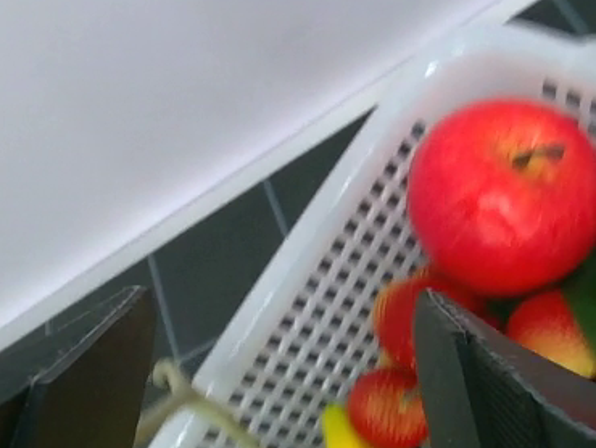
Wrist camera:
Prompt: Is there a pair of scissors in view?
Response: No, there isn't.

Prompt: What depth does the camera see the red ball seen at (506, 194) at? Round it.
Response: The depth is 0.23 metres.

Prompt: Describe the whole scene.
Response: A white plastic basket with a perforated bottom sits on a dark tiled surface beside a plain pale surface. Inside are a large shiny red fruit-like item, some smaller red ones and a bit of something yellow. Two dark gripper fingers reach in from the lower edge, and the picture is rather blurry.

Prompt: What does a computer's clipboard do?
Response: It temporarily holds something you've copied or cut so you can paste it elsewhere.

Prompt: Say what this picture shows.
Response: A white basket with holes in it holds several round red items that look like fruit, with dark gripper fingers in front.

